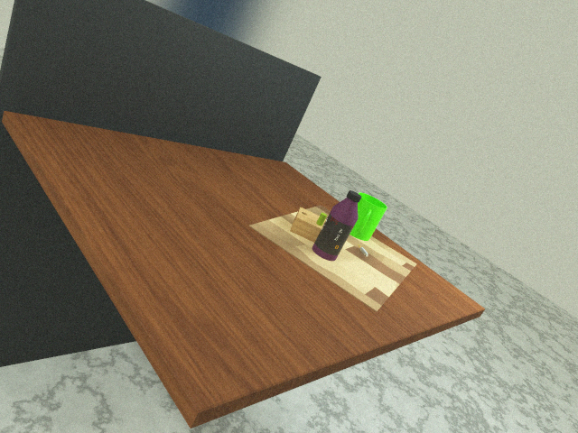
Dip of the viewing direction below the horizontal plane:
19°
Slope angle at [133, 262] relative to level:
0°
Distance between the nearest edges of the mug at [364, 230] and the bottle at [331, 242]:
156 mm
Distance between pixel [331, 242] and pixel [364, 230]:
248 mm
